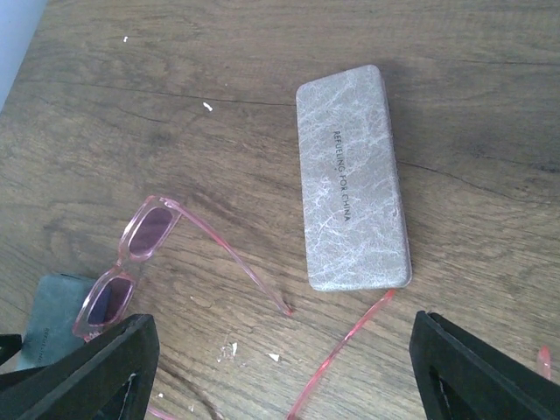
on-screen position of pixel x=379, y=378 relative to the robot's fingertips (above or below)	Below
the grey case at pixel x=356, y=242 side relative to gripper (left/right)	Right
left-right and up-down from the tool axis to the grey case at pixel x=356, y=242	4.8 centimetres right, then 4.3 centimetres down
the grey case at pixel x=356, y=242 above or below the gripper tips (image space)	Above
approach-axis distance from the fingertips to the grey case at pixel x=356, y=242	12.3 centimetres
